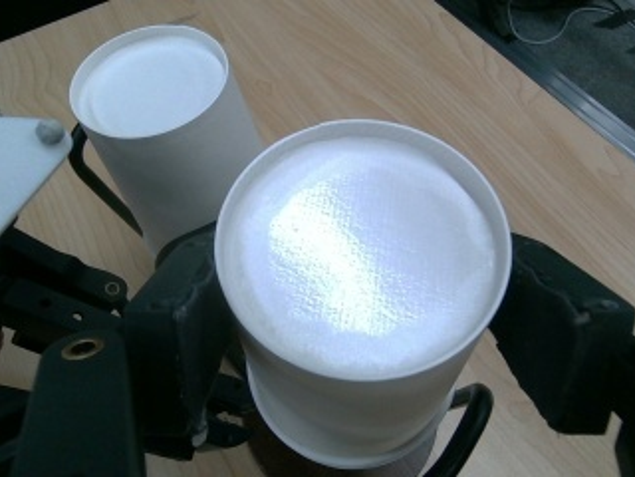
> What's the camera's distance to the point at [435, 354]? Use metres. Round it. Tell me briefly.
The point at [435, 354] sits 0.07 m from the camera.
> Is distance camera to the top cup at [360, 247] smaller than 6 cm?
no
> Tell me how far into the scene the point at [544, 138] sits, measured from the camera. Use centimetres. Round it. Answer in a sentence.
Relative to the camera, the point at [544, 138] sits at a depth of 33 cm.
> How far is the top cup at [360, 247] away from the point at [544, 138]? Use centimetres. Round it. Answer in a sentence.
The real-world distance between the top cup at [360, 247] and the point at [544, 138] is approximately 31 cm.
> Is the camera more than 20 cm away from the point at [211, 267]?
no
